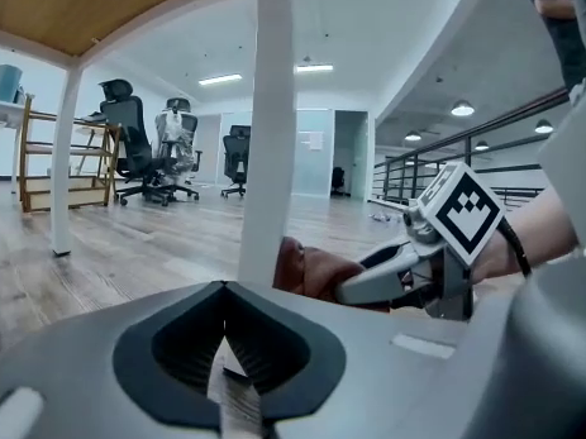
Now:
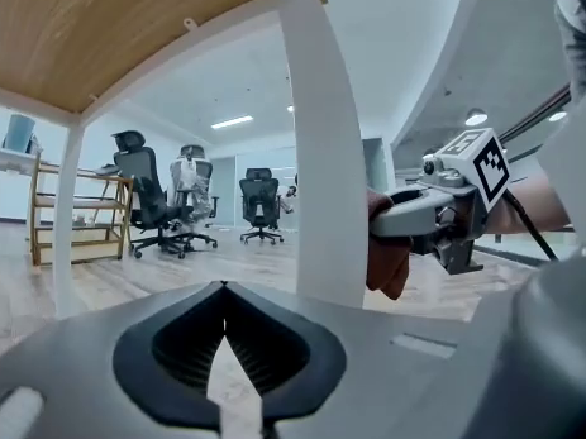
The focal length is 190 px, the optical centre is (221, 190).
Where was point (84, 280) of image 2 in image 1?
[73, 221]
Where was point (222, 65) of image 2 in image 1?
[214, 19]
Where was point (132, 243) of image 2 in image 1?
[117, 192]
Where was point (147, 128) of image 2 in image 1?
[134, 78]
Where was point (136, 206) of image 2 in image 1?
[122, 155]
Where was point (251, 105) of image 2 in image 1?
[241, 64]
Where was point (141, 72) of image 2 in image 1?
[144, 20]
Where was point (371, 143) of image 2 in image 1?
[356, 116]
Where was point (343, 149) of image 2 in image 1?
[283, 73]
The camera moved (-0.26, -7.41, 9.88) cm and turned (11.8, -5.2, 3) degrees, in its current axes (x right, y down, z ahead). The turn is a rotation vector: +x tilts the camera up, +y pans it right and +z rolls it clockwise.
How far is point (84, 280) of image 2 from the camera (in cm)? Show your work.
In image 1: (73, 221)
Lens distortion: too large to triangulate
Estimated depth ≈ 85.6 cm
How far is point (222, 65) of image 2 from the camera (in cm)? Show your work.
In image 1: (214, 19)
Lens distortion: too large to triangulate
Estimated depth ≈ 380.6 cm
